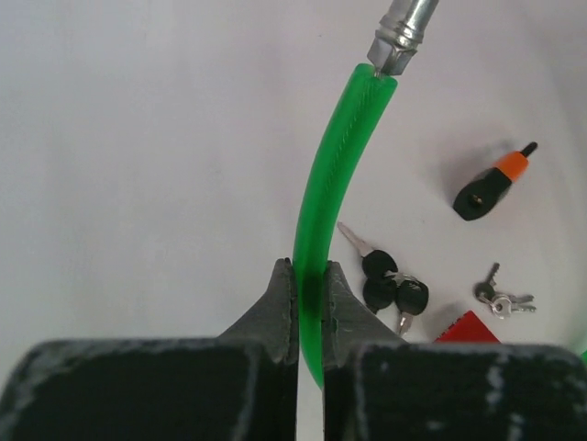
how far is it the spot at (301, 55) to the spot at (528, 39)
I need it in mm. Close to 209 mm.
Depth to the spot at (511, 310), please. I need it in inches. 10.4 in, roughly.
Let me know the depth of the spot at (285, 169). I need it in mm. 299 mm, roughly.
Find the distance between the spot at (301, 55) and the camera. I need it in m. 0.333 m or so.
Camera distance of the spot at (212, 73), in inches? 12.8 in or so.
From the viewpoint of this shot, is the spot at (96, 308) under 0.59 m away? Yep
